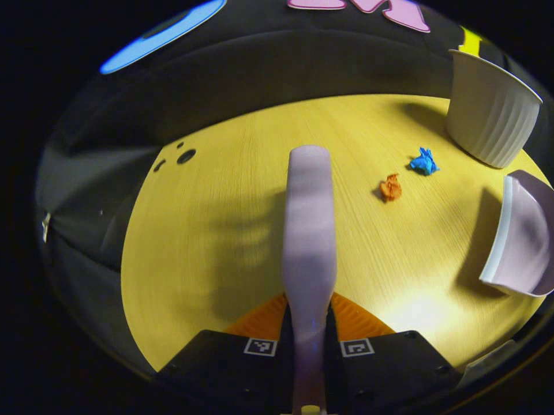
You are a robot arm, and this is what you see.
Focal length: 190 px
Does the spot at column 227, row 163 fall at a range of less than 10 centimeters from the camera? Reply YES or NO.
NO
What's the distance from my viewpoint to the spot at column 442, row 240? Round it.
13 centimeters
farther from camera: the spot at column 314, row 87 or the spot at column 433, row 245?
the spot at column 314, row 87
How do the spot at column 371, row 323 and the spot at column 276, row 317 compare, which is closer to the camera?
the spot at column 371, row 323
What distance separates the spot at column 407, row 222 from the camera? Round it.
16 centimeters
